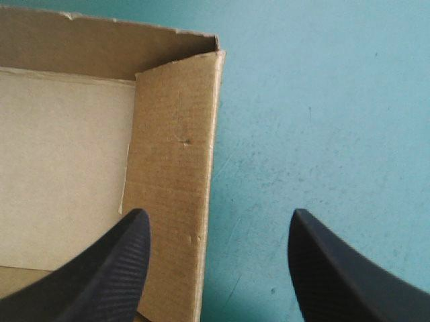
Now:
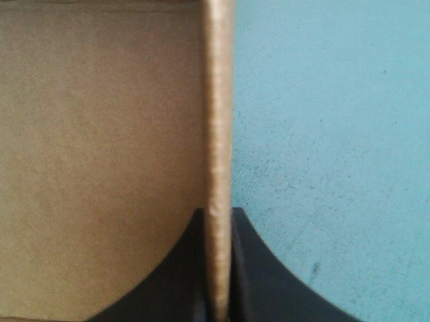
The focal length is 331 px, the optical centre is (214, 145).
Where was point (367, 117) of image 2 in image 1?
[359, 103]
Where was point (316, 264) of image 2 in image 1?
hidden
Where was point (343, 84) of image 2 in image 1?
[332, 69]
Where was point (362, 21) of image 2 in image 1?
[351, 0]
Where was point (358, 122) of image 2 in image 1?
[349, 109]
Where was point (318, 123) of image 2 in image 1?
[307, 111]
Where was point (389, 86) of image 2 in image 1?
[381, 69]
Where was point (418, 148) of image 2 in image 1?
[413, 134]
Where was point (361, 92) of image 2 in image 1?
[352, 76]
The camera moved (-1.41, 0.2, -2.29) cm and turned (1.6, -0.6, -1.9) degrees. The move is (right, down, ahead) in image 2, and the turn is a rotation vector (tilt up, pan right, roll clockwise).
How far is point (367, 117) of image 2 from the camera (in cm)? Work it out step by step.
Match in image 1: (359, 103)
Lens distortion: small
Without the rotation = (359, 103) rotated by (-1.6, 0.6, 1.9) degrees = (364, 117)
Shift in x = 364 - 367 = -3 px, too small to triangulate
Estimated depth ~ 34.8 cm
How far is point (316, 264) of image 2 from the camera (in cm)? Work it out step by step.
Match in image 1: hidden, so can't triangulate
Estimated depth ~ 32.3 cm
